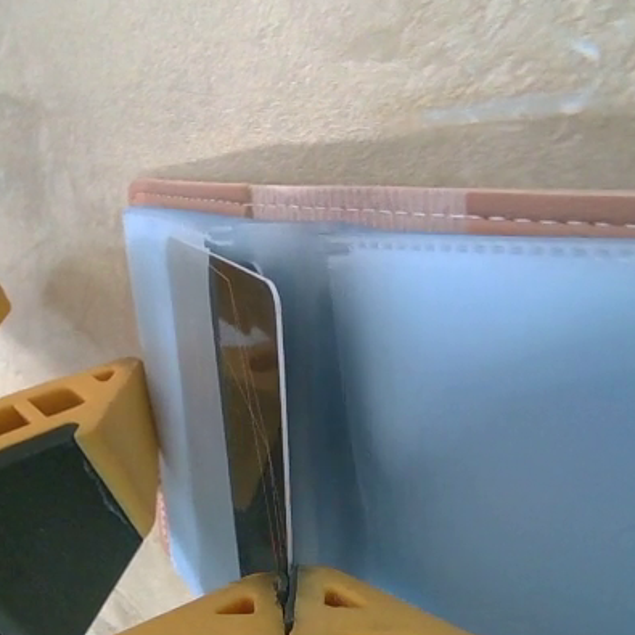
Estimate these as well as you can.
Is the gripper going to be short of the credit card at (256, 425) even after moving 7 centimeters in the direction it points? No
